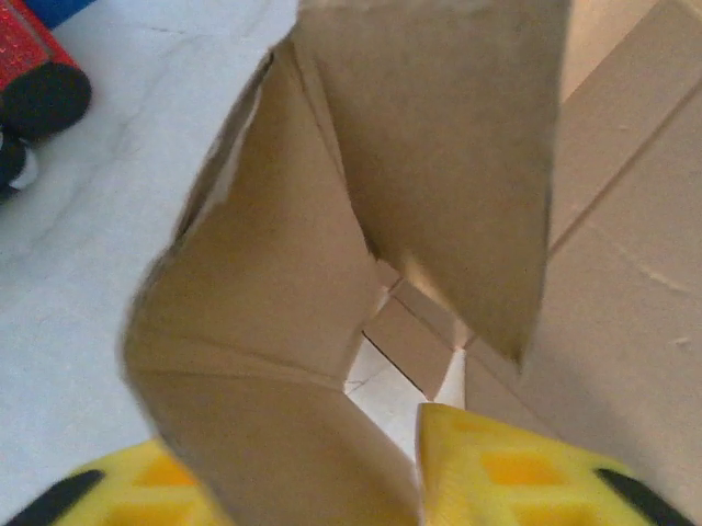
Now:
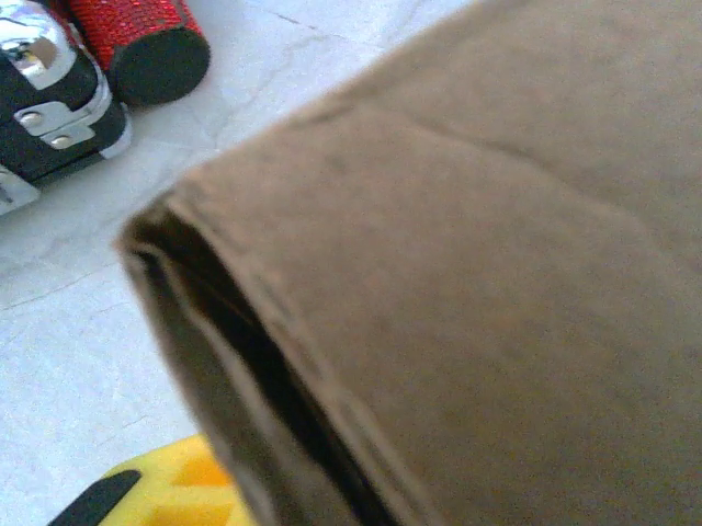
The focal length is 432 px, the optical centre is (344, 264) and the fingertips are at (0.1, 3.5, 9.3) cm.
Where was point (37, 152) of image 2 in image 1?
out of view
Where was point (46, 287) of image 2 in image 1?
out of view
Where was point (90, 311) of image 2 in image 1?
[37, 320]
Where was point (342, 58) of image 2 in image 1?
[213, 52]
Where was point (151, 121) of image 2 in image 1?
[54, 149]
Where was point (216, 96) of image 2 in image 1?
[107, 115]
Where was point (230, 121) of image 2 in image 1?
[125, 132]
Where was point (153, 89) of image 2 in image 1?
[45, 120]
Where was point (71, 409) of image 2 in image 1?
[34, 403]
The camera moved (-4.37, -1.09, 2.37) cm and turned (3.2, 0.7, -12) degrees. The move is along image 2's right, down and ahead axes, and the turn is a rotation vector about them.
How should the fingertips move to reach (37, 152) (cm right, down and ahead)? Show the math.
In image 1: out of view, so can't triangulate
Depth by eye ≈ 13.7 cm
Right of the camera ≈ -9.9 cm
Down from the camera ≈ -3.6 cm
Offset = (right, down, depth) - fingertips = (-9.9, -3.6, 13.7) - (0.1, 3.5, 9.3) = (-10.0, -7.1, 4.4) cm
Would closing now pinch that exact spot? no
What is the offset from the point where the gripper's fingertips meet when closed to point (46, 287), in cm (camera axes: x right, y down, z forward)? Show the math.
In image 1: out of view, so can't triangulate
Depth by eye ≈ 15.6 cm
Right of the camera ≈ -10.9 cm
Down from the camera ≈ 0.9 cm
Offset = (right, down, depth) - fingertips = (-10.9, 0.9, 15.6) - (0.1, 3.5, 9.3) = (-11.0, -2.6, 6.3) cm
Would closing now pinch that exact spot? no
